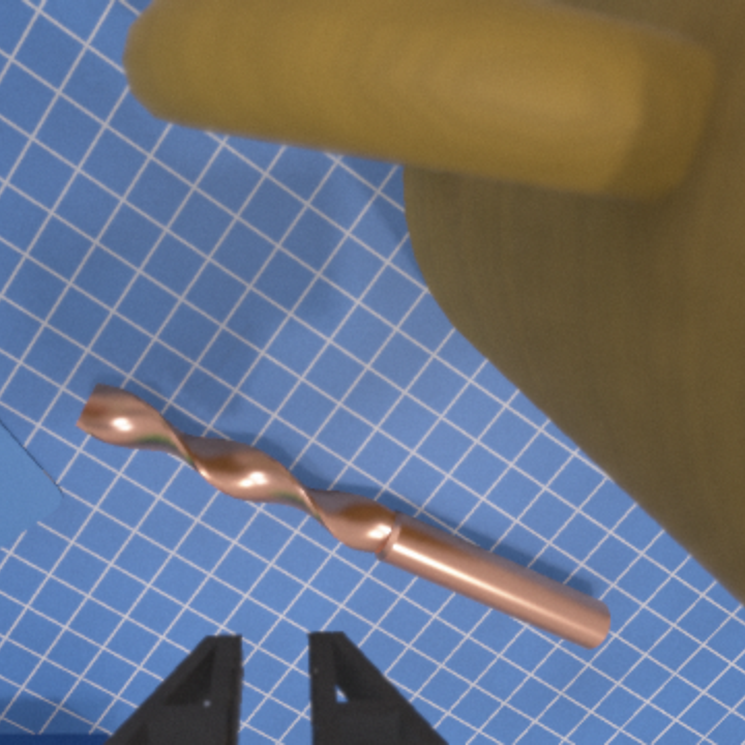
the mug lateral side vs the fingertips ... right
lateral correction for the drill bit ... right
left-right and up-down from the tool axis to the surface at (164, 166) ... left 0.7 inches and up 2.3 inches
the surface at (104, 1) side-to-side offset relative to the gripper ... left 1.0 inches
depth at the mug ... 1.8 inches
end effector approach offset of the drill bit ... 1.6 inches
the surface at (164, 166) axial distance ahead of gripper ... 1.9 inches
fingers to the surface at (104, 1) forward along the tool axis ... 1.9 inches
